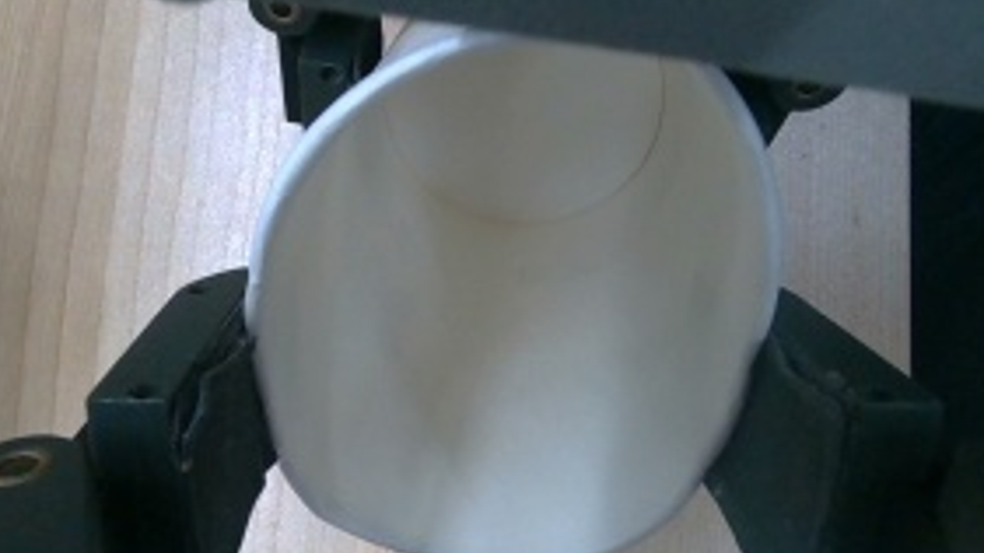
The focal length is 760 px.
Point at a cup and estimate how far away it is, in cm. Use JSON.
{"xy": [516, 257], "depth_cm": 13.3}
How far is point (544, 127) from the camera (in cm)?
11.8
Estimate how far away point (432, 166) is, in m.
0.130
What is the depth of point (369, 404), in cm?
10.2
